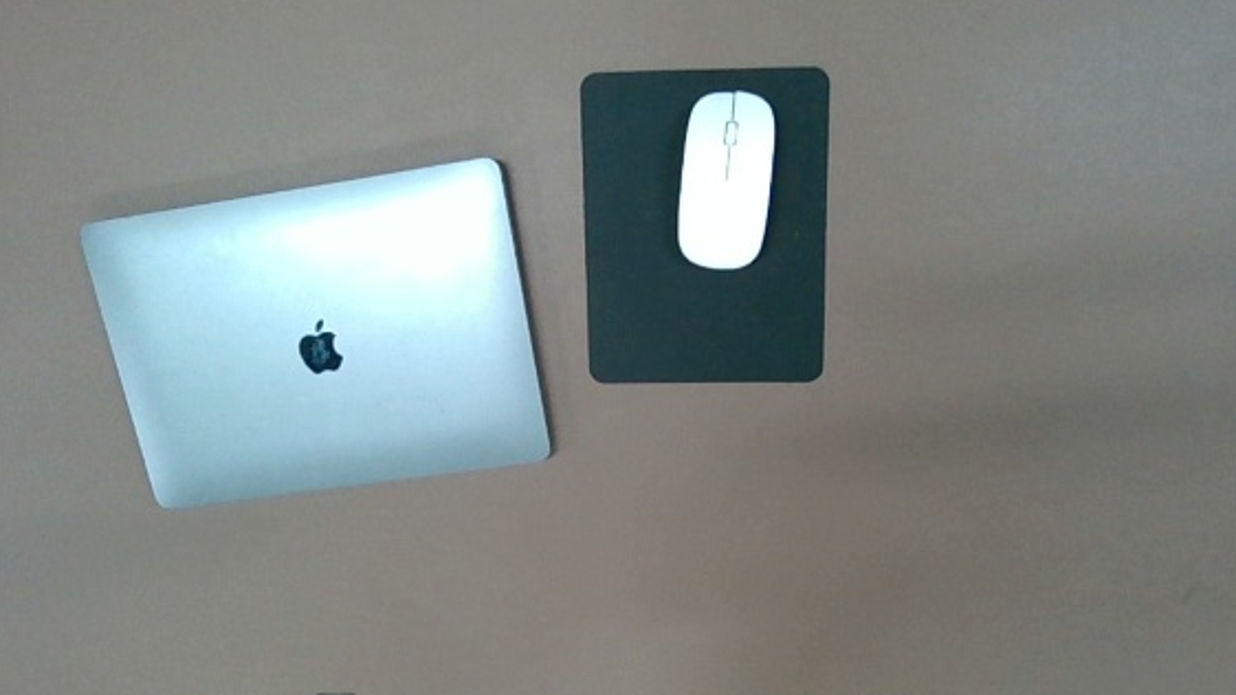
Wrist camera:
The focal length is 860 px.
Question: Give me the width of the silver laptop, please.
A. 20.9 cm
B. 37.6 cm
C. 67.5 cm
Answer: A

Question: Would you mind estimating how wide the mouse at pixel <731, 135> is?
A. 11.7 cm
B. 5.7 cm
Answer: B

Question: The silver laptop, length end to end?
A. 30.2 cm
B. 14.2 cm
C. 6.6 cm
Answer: A

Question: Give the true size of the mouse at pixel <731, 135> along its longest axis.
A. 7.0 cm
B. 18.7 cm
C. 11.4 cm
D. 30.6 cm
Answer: C

